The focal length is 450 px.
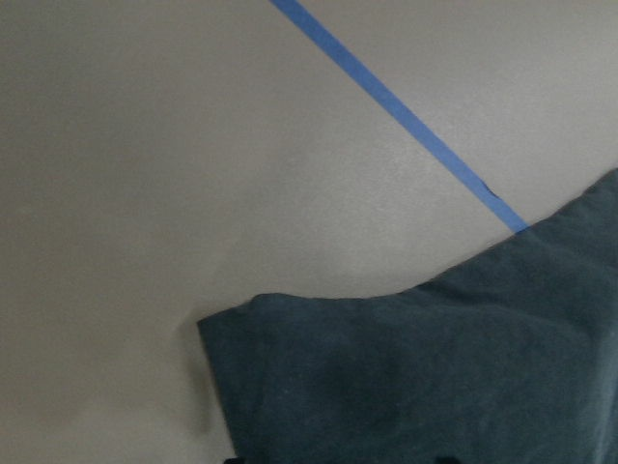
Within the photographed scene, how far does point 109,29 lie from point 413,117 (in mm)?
140

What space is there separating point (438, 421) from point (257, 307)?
99 millimetres

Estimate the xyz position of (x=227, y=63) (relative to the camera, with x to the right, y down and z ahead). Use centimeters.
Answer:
(-3.4, -7.1, 18.6)

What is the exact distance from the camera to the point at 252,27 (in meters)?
0.193

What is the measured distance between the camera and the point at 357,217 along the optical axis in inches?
8.07

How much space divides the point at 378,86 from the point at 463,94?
0.053m

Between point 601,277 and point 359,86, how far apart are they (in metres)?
0.179

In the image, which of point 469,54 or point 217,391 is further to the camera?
point 469,54

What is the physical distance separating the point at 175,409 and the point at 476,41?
236 mm

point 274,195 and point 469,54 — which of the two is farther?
point 469,54

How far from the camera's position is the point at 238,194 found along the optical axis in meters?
0.184

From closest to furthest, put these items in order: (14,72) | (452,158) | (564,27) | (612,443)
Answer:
(14,72) → (452,158) → (612,443) → (564,27)

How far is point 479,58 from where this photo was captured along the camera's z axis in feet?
0.806

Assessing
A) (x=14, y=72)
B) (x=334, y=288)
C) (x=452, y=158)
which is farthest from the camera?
(x=452, y=158)

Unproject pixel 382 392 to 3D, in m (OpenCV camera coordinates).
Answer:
(0.032, 0.068, 0.193)

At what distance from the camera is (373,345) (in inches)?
7.65

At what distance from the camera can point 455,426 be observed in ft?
0.676

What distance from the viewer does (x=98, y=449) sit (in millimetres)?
155

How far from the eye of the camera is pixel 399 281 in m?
0.210

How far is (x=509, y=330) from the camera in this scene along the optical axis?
22.5 centimetres

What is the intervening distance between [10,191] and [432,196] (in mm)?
178

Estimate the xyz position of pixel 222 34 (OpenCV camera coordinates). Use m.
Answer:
(-0.036, -0.083, 0.187)

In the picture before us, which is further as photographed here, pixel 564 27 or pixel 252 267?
pixel 564 27
